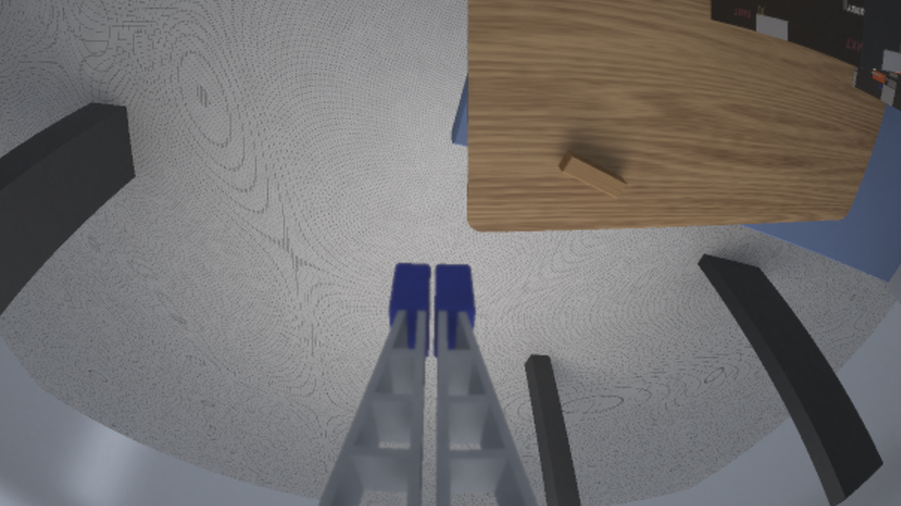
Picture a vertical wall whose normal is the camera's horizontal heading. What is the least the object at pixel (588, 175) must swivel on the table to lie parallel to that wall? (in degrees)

24°

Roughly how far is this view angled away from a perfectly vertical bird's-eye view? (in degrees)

38°

